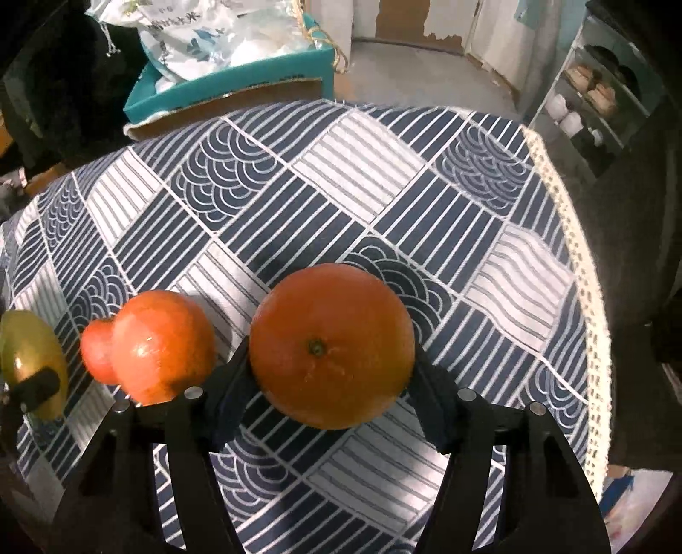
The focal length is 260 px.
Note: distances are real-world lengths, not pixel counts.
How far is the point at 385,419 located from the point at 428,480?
5.1 cm

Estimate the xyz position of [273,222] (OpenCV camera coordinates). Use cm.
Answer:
(-3.8, -3.5, 17.0)

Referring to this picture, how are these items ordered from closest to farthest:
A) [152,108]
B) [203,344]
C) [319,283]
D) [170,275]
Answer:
[319,283] < [203,344] < [170,275] < [152,108]

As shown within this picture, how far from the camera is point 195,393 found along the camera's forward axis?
70 mm

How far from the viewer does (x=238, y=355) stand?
0.310 feet

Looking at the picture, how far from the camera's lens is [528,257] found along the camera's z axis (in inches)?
5.72

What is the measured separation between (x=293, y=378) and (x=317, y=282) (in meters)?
0.03

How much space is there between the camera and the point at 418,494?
0.11 m

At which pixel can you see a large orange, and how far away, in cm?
(331,344), 7.8 cm

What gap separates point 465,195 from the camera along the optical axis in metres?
0.17

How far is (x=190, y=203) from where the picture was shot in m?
0.17

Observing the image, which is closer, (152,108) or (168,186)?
(168,186)

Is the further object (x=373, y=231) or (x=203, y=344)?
(x=373, y=231)

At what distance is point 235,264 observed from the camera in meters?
0.16

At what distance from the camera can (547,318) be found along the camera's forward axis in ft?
0.43

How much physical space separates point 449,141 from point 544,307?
14.7 cm

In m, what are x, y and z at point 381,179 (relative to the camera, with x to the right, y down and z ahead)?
(0.037, -0.068, 0.176)

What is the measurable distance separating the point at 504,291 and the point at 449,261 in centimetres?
4.4
